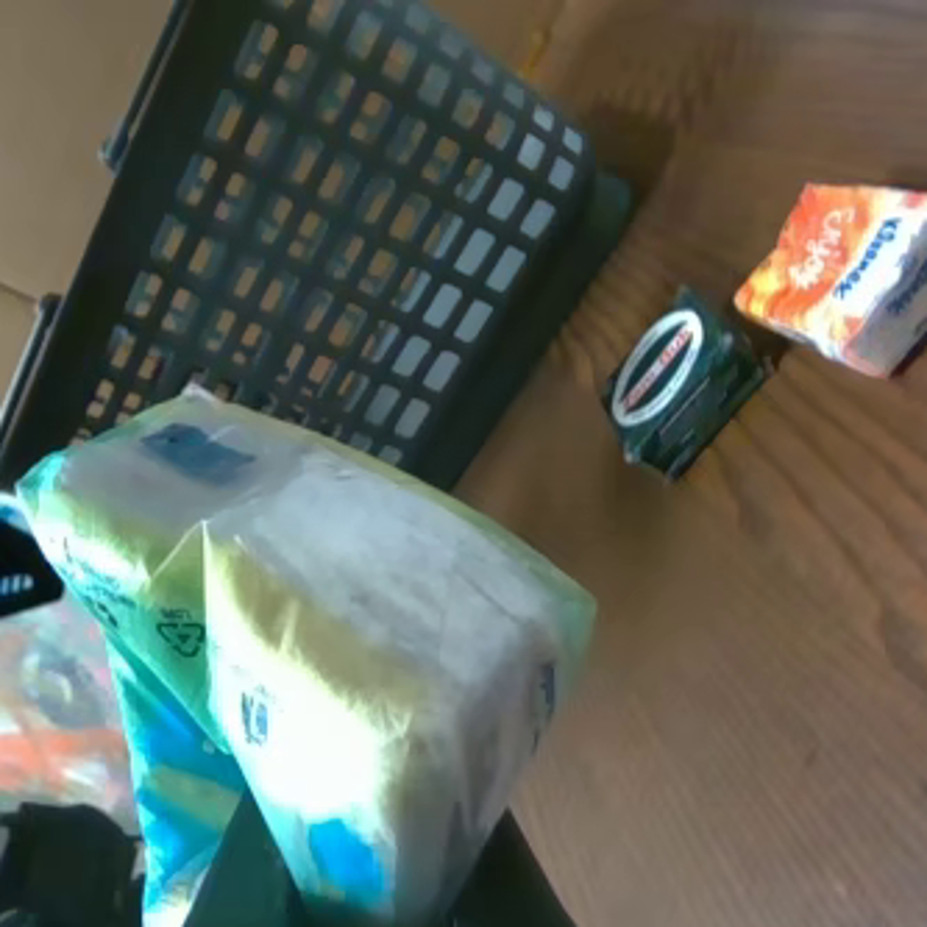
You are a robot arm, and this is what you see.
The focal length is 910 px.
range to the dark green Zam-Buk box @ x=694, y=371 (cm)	35.7
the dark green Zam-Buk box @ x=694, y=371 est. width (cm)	6.2
